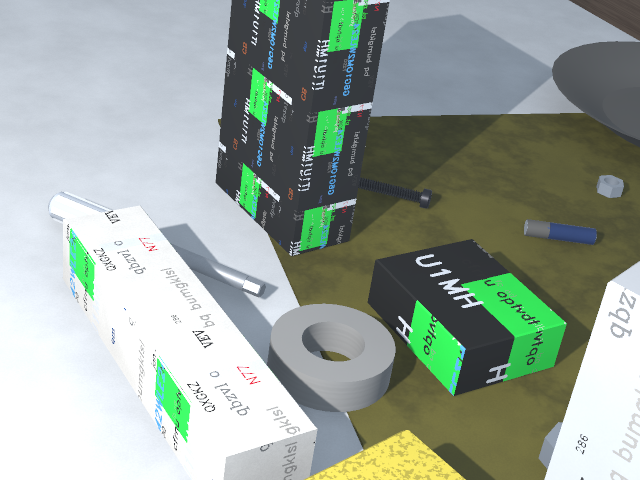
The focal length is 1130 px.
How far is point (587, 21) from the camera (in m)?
1.062
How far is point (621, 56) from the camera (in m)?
0.943
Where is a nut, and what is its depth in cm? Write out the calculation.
Position in the image: (610, 186)
Edges: (597, 186), (623, 186)
Span in the image = 623 - 597 = 26 px
Real span ≈ 1.7 cm
Distance from the camera = focal length × real span / span in the image = 1130 × 1.7 / 26 = 73.9 cm
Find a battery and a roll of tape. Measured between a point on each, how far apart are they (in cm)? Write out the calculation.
Battery: at (560, 232), depth ≈ 70.6 cm
Roll of tape: at (326, 376), depth ≈ 54.0 cm
Offset in the image plane ≈ 16.3 cm
Depth offset = 70.6 - 54.0 = 16.6 cm
Total distance = √(offset in the image plane² + depth offset²) = √(16.3² + 16.6²) = 23.3 cm
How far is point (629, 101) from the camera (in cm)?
90.1
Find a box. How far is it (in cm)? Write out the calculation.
Position in the image: (183, 353)
Edges: (134, 389), (227, 315)
Span in the image = √((227 - 134)² + (389 - 315)²) = 119 px
Real span ≈ 5.7 cm
Distance from the camera = focal length × real span / span in the image = 1130 × 5.7 / 119 = 54.1 cm
